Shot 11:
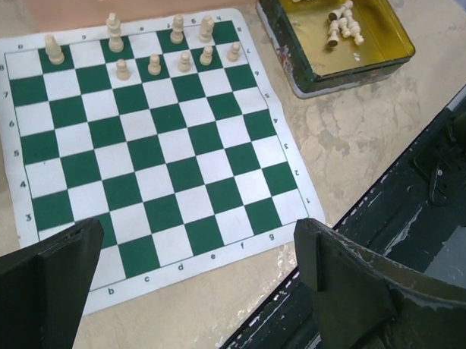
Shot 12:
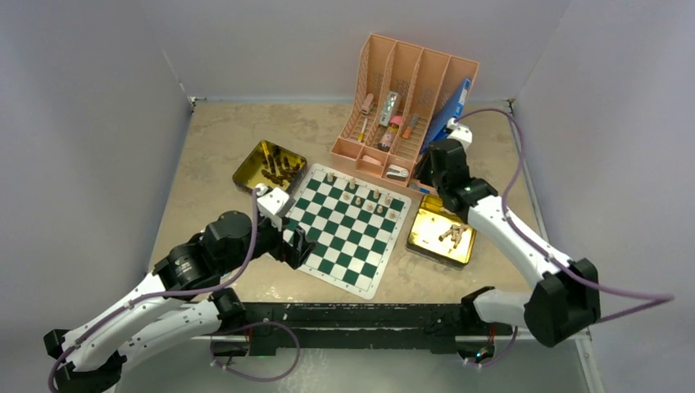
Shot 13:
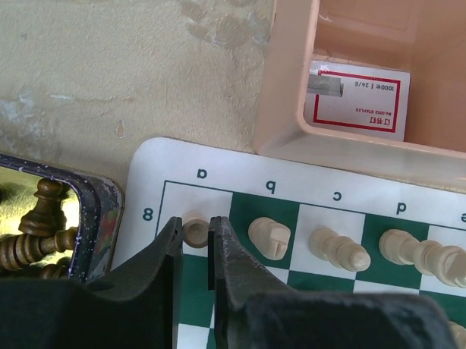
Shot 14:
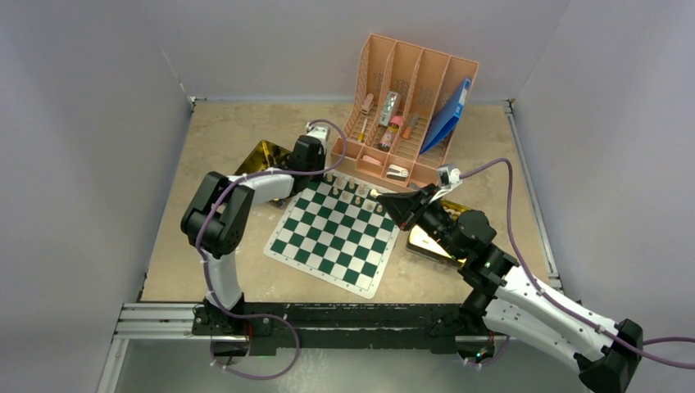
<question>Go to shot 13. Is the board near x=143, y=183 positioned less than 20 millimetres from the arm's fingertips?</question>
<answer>no</answer>
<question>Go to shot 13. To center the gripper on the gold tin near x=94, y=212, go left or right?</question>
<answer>To reach the gold tin near x=94, y=212, the hand has to go left.</answer>
